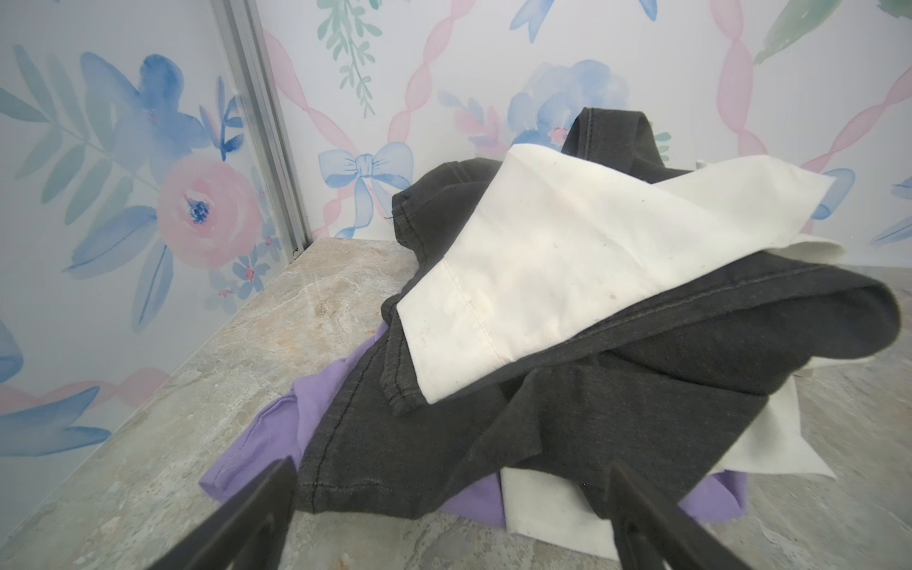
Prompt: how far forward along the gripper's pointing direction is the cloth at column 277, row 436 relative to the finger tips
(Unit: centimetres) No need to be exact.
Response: 9 centimetres more.

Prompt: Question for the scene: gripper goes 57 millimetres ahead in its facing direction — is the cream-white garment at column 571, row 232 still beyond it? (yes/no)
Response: yes

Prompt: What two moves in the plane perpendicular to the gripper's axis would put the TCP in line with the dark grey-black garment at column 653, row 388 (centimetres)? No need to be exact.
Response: Go 11 centimetres to the right and 3 centimetres down.

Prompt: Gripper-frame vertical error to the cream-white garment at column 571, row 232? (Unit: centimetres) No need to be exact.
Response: The up/down offset of the cream-white garment at column 571, row 232 from the tool axis, in the tool frame, is 3 centimetres up.

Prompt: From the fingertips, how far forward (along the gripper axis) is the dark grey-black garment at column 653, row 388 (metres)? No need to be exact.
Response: 0.06 metres in the pointing direction.

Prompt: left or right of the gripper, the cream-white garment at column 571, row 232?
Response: Right, that's it.

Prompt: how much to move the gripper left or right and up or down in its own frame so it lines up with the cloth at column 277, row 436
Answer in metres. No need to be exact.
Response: Aligning the claw with the cloth at column 277, row 436 in gripper coordinates takes 0.12 metres to the left and 0.09 metres down.

